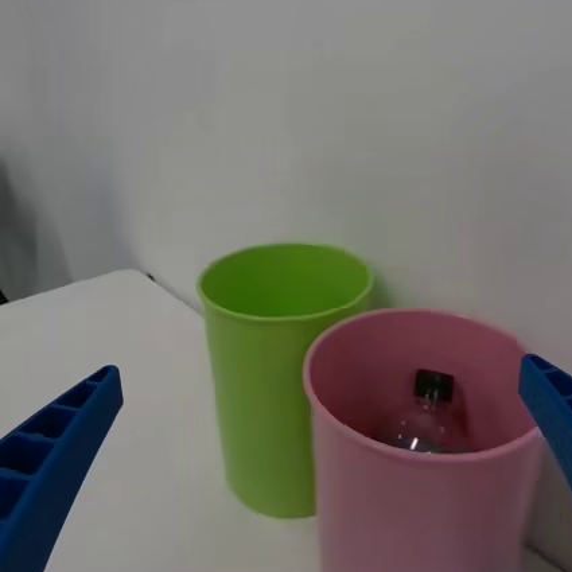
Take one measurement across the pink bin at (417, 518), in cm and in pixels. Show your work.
True size ~ 13.9 cm
Opposite edges: (316, 481), (536, 481)
Size in the image = 536 - 316 = 220 px
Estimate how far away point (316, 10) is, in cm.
51.7
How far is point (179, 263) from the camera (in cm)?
90.6
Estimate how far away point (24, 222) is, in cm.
178.1
